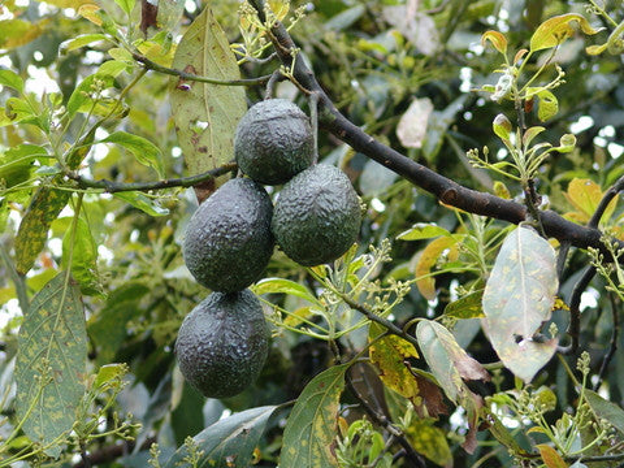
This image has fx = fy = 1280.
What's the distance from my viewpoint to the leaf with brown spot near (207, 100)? The depth is 114.1 cm.
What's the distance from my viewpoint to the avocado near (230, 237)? The depth is 100.5 cm.
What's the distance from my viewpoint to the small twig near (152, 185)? The depth is 103.2 cm.
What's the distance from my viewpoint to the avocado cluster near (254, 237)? The depth is 101.6 cm.
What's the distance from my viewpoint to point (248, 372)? The depth is 104.3 cm.
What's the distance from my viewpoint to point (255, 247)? The depth is 101.8 cm.
